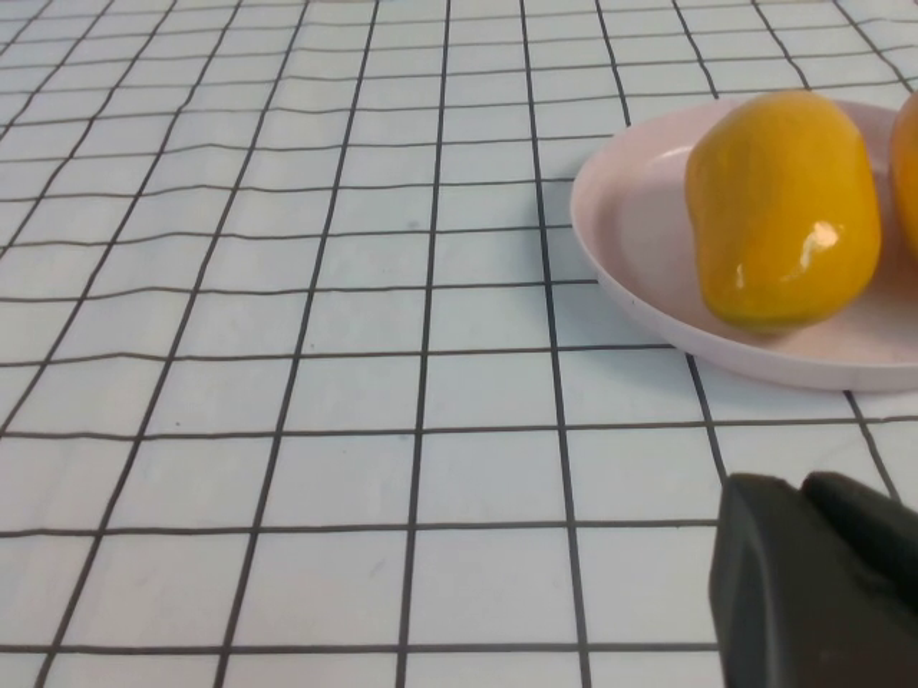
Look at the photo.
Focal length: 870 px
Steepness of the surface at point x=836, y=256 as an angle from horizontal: 51 deg
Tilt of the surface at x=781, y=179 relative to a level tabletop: 20 deg
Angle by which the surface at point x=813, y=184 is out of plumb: 73 deg
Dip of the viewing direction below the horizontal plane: 41 deg
